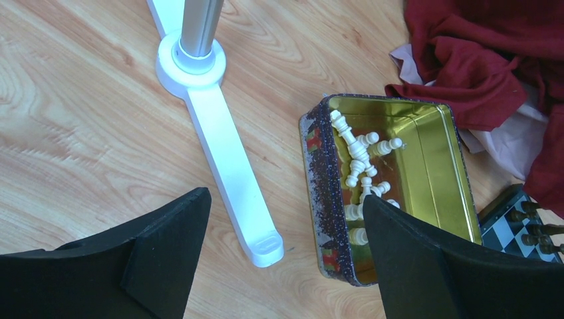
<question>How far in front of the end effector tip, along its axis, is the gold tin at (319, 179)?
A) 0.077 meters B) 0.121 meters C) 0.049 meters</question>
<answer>A)</answer>
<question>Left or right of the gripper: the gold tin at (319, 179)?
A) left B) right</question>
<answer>B)</answer>
